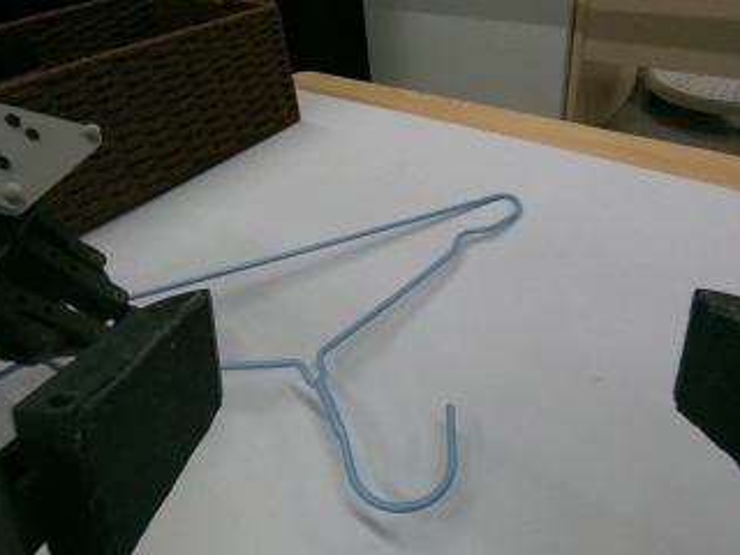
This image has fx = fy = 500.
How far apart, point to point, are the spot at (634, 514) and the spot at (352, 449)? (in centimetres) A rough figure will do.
About 13 centimetres apart.
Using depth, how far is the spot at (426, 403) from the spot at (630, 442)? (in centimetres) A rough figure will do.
Approximately 10 centimetres.
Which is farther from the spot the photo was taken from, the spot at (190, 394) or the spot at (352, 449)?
The spot at (352, 449) is more distant.
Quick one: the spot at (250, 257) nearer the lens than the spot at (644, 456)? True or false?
false
